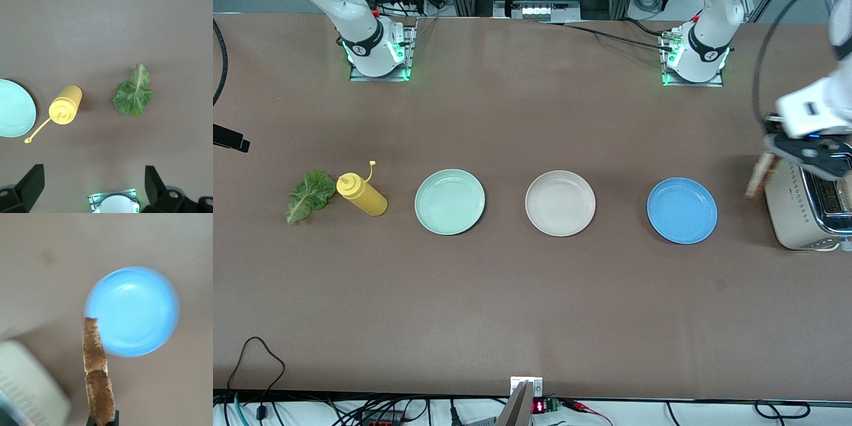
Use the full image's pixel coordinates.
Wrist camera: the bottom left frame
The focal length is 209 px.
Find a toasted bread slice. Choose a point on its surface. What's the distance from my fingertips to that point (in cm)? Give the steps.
Where the fingertips would meet: at (104, 422), depth ≈ 16.4 cm
Toasted bread slice: at (97, 374), depth ≈ 14.0 cm
Forward = object depth - fingertip depth = 14.0 - 16.4 = -2.4 cm
Right of the fingertips ≈ -0.4 cm
Down from the fingertips ≈ -4.2 cm
Distance = sqrt(forward^2 + right^2 + down^2) = sqrt((-2.4)^2 + (-0.4)^2 + (-4.2)^2) = 4.9 cm
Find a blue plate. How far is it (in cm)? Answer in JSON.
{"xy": [131, 311], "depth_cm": 48.1}
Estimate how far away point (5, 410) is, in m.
0.355
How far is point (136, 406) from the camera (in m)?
0.554
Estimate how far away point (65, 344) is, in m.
0.509
